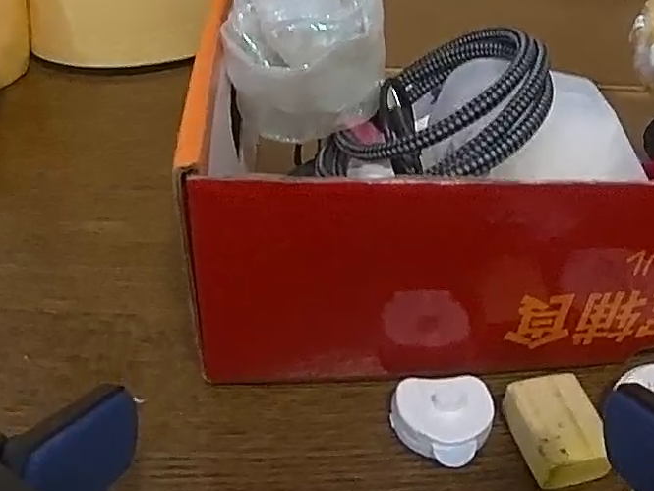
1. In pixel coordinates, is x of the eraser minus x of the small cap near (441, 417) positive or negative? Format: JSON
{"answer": "positive"}
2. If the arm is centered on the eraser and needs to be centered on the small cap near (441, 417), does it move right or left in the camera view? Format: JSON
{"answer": "left"}
